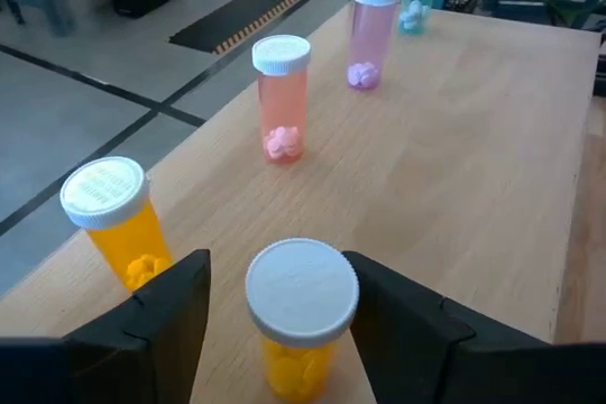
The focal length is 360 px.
(1) How far does the deep pink bottle located at x=370, y=45 sit to either side of the jaws?
A) 6.6 cm to the right
B) 6.6 cm to the left
Solution: A
(2) How far does the orange bottle located at x=112, y=219 sit to either side of the jaws?
A) 5.1 cm to the right
B) 5.1 cm to the left
Solution: B
(3) With a tolerance of 2 cm, is the gripper pointed at the light pink bottle located at x=279, y=101?
A) Yes
B) No
Solution: B
(4) depth of the light pink bottle located at x=279, y=101
A) 32.8 cm
B) 9.6 cm
C) 17.8 cm
D) 5.2 cm
Solution: C
(5) How far forward along the gripper's axis does the deep pink bottle located at x=370, y=45 sit relative to the gripper's fingertips?
A) 30.0 cm
B) 15.1 cm
C) 7.6 cm
D) 3.9 cm
Solution: B
